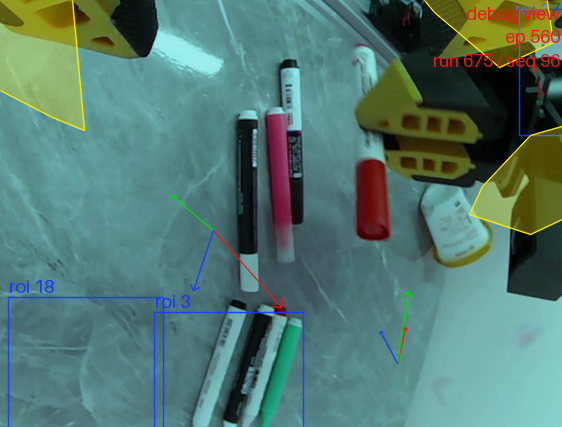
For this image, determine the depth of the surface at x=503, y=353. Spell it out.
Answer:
five hundred sixty-four millimetres
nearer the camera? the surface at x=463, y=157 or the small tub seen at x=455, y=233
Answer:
the surface at x=463, y=157
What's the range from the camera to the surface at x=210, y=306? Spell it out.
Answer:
three hundred four millimetres
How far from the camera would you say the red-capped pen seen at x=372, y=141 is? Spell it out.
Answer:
one hundred ninety-five millimetres
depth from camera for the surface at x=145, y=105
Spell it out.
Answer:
two hundred fifty-two millimetres
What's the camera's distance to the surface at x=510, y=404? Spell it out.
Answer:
five hundred twenty-three millimetres
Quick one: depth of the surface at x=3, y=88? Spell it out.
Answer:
one hundred eighty millimetres
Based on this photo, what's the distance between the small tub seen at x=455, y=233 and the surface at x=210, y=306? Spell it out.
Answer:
three hundred sixty millimetres
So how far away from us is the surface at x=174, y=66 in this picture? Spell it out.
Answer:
two hundred sixty-three millimetres
